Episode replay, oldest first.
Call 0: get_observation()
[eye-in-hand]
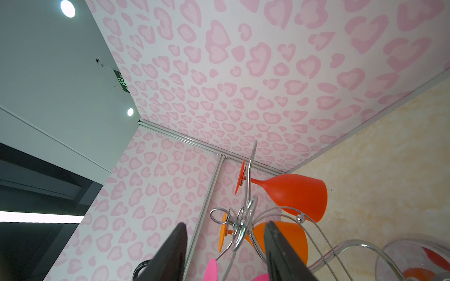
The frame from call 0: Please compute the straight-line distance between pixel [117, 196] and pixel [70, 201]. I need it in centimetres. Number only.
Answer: 263.6
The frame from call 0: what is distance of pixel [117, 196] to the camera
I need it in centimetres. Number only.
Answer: 82.4
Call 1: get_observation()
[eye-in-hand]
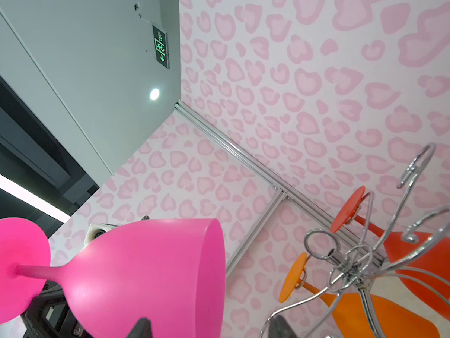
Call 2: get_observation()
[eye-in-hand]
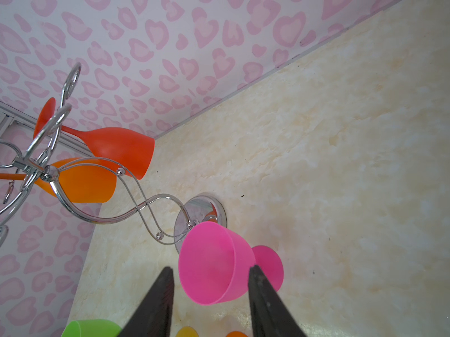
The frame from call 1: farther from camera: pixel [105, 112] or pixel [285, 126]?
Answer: pixel [105, 112]
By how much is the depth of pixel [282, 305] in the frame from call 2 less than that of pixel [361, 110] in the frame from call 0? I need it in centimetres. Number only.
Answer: 40.6
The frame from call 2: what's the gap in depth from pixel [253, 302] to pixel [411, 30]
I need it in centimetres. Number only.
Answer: 30.1
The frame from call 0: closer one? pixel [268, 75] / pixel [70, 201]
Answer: pixel [268, 75]
